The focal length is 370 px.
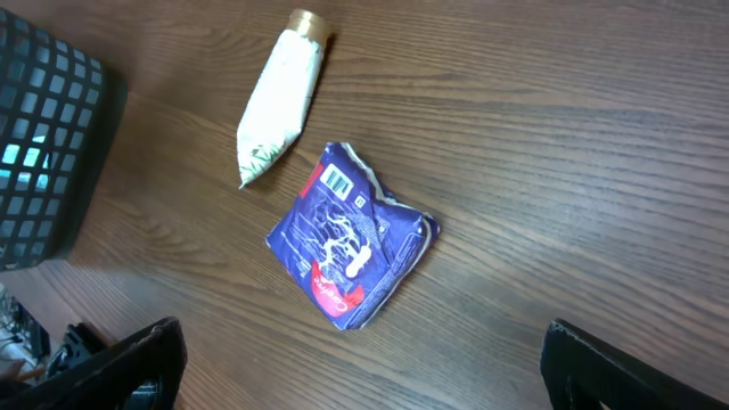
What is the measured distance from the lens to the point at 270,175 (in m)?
0.444

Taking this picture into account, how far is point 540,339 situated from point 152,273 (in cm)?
49.2

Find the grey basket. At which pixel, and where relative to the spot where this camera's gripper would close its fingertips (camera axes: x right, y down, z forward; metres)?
(46, 149), offset (-0.443, -0.110, 0.420)

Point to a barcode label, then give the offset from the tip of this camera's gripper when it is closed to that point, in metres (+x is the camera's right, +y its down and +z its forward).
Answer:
(333, 180), offset (-0.025, -0.055, 0.239)

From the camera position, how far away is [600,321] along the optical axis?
0.934ft

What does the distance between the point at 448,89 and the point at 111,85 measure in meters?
0.520

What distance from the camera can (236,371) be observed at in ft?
1.420

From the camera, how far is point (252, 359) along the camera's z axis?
0.425m

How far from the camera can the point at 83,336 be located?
21.49 inches

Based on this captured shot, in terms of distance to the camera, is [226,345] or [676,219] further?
[226,345]

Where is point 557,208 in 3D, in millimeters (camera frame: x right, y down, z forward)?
(164, 5, 307)

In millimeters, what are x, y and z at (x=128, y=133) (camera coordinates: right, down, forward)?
(-369, -109, 581)

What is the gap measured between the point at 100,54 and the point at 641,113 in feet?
2.590

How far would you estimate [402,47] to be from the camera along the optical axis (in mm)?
388

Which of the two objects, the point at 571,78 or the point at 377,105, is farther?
the point at 377,105

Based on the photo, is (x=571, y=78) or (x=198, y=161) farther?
(x=198, y=161)

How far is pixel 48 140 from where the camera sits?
51.3 centimetres

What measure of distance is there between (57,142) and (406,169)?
0.505 meters

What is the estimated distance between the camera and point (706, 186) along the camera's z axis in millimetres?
267
